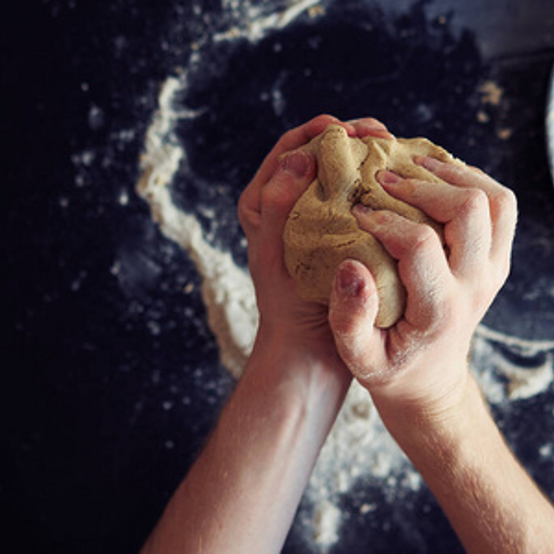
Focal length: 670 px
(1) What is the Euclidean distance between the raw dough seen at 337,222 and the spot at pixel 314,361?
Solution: 14.6 cm
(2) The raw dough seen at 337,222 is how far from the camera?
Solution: 41.6 cm
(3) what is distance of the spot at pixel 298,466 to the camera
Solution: 52.6 cm
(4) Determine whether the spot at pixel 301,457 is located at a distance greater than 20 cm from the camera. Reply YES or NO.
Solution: YES
